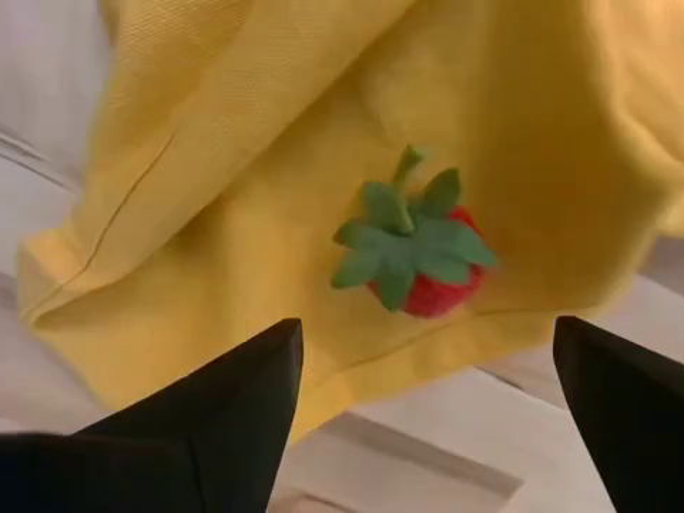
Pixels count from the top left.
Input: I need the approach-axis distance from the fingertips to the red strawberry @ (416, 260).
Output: 0.4 inches.
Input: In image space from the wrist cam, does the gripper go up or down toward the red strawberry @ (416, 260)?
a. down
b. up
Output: b.
